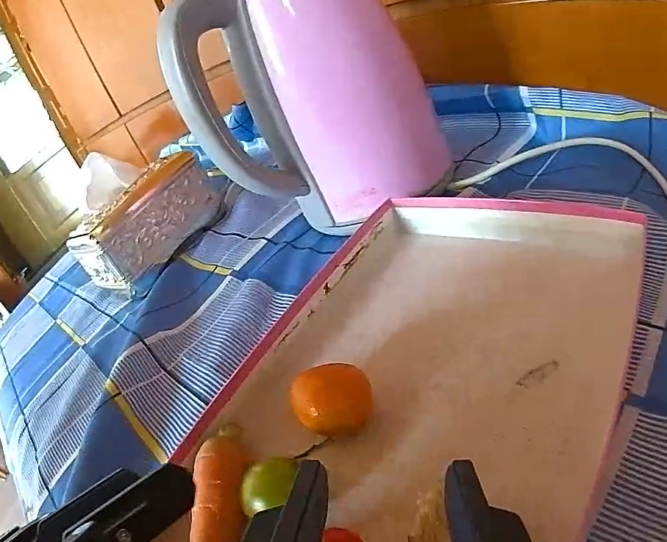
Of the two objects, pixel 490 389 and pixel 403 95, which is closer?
pixel 490 389

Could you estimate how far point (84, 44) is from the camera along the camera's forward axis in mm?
875

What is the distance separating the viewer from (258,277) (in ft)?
1.259

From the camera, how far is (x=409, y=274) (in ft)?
0.990

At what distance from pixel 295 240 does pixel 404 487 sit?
0.271 m

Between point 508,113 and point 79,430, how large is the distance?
50.9 centimetres

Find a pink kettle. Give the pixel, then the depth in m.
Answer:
(337, 81), 0.308 m

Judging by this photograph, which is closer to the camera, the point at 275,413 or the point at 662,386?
the point at 662,386

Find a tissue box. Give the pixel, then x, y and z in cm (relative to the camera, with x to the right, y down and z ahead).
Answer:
(145, 221), at (-21.0, -6.1, 47.7)

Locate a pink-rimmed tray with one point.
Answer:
(513, 207)

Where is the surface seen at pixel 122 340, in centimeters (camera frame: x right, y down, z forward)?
(-21.8, 6.3, 42.6)

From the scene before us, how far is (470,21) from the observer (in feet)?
1.359

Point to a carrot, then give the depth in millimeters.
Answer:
[219,493], 187 millimeters

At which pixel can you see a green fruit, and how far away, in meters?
[270, 486], 0.173 meters

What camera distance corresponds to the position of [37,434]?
1.166ft

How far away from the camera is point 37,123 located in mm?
3405

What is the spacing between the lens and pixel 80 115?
113.7 centimetres

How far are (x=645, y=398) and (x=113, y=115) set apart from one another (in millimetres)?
1200

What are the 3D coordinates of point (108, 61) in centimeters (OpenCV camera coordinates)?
(-51.8, -49.7, 86.5)

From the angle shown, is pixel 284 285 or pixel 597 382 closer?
pixel 597 382

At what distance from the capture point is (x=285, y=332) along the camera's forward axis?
27.0 centimetres

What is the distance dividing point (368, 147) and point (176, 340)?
22.1 cm
